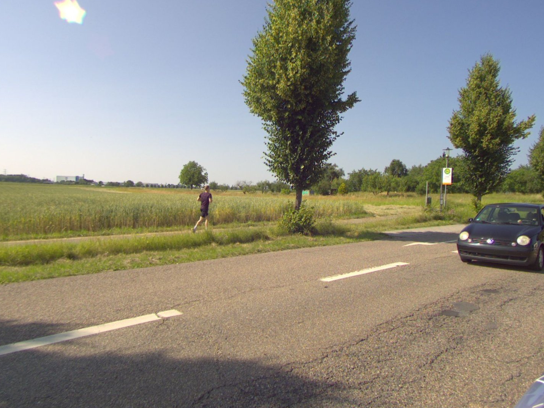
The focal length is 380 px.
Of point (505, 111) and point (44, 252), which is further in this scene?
point (505, 111)

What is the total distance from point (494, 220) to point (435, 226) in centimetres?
1242

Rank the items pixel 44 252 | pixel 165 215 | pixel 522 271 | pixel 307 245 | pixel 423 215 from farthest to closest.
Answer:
pixel 423 215 → pixel 165 215 → pixel 307 245 → pixel 44 252 → pixel 522 271

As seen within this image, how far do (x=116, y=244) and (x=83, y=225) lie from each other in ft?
17.0

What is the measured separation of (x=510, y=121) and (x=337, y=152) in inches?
698

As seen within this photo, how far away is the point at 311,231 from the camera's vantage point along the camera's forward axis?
15037 mm

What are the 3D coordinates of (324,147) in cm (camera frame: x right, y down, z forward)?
(196, -206, 1437)

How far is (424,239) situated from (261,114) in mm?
7493

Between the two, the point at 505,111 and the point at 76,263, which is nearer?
the point at 76,263

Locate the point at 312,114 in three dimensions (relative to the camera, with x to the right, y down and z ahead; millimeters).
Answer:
(1427, -3076, 13573)

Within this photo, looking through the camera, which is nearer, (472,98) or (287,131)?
(287,131)

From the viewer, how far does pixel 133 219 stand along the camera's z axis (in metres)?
16.1

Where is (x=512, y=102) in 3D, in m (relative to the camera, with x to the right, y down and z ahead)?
(16.61, -6.77, 27.28)

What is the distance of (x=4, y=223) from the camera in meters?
12.7

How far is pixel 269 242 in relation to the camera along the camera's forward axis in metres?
12.8

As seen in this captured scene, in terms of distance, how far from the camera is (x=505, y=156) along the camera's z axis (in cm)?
2751

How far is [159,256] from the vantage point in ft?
29.4

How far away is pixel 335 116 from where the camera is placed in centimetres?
1494

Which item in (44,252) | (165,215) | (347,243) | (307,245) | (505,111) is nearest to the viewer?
(44,252)

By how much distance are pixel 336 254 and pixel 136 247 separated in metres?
5.52

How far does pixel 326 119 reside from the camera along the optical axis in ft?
47.5

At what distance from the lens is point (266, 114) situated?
14.0 metres

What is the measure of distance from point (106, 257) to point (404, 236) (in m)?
11.7
